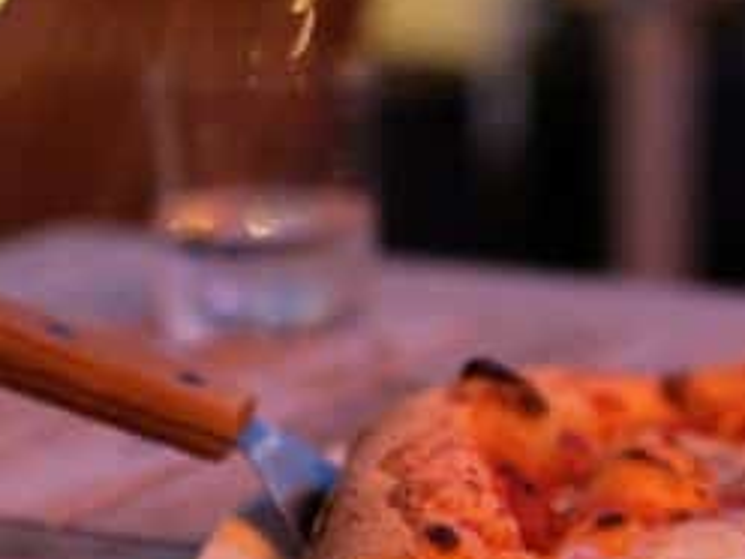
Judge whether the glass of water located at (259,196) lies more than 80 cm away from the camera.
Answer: yes
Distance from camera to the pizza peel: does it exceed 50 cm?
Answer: yes
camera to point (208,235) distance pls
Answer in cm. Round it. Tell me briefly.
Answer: Roughly 103 cm.
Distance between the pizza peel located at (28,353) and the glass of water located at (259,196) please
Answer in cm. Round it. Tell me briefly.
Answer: roughly 37 cm
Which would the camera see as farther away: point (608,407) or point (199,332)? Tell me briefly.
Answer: Point (199,332) is further away.
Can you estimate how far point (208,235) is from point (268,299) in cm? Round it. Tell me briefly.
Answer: 3 cm or so.
